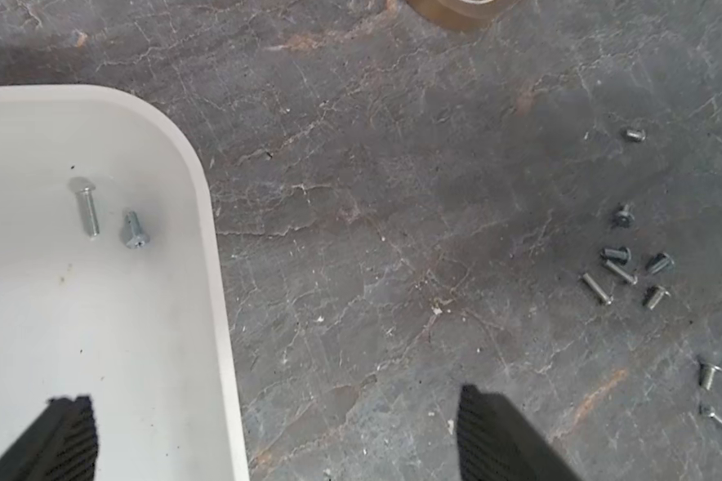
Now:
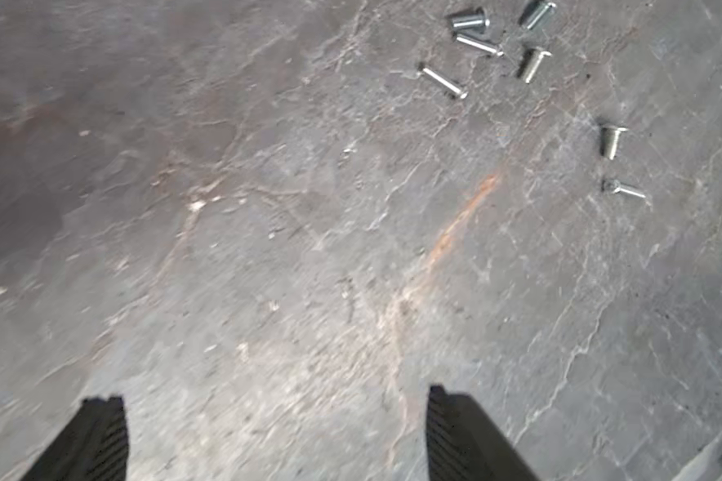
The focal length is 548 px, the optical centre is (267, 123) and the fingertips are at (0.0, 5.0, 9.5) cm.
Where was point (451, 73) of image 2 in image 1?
[600, 285]
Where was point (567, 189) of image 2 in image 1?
[674, 400]
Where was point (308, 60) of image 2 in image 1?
[513, 242]
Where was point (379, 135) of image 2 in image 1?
[550, 309]
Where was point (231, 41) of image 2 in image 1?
[470, 214]
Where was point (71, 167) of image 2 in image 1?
[372, 257]
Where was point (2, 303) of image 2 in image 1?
[320, 327]
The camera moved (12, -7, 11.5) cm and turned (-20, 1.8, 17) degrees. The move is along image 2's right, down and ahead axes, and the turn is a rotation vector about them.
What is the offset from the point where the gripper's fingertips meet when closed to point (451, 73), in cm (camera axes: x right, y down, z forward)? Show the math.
In image 1: (600, 285)
Lens distortion: small
Without the rotation = (600, 285) rotated by (20, -1.8, -17) degrees = (578, -7)
Disparity in x = 578 - 451 = 127 px
Pixels from centre = 578 - 267 = 311 px
Depth = (focal length * move right - pixels from centre * move ahead) / disparity = (548 * 12 - 311 * 11.5) / 127 = (6576 - 3576.5) / 127 = 2999.5 / 127 = 23.6 cm
Right of the camera ~ 7.9 cm
Down from the camera ~ -2.0 cm
From the fingertips = (right, down, depth) - fingertips = (7.9, -2.0, 23.6) - (0.0, 5.0, 9.5) = (7.9, -7.0, 14.1) cm
Would closing now pinch that exact spot? no
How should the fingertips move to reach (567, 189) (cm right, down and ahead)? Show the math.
In image 1: (674, 400)
Lens distortion: small, but non-square pixels can throw off triangulation
Estimated depth ~ 25.4 cm
Right of the camera ~ 13.9 cm
Down from the camera ~ 2.9 cm
From the fingertips = (right, down, depth) - fingertips = (13.9, 2.9, 25.4) - (0.0, 5.0, 9.5) = (13.9, -2.1, 15.9) cm
Would closing now pinch that exact spot? no
